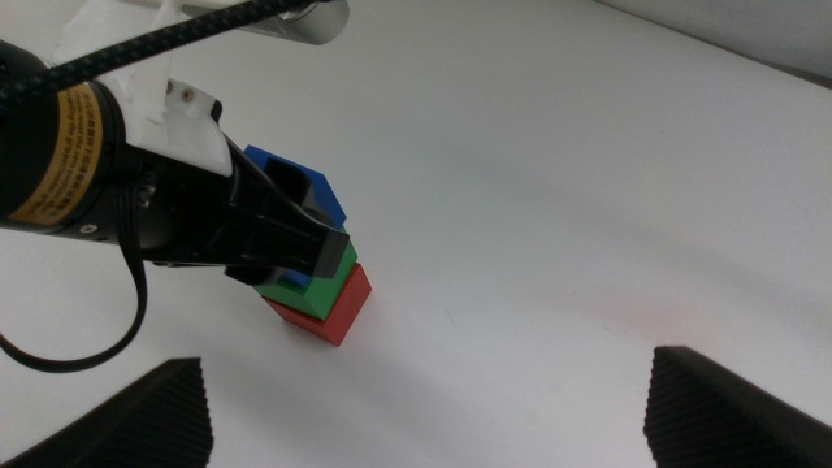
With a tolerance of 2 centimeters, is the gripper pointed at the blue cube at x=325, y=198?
No
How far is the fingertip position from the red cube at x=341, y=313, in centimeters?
28.0 centimeters, roughly.
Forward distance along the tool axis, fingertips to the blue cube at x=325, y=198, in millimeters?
Estimated 199 millimeters.
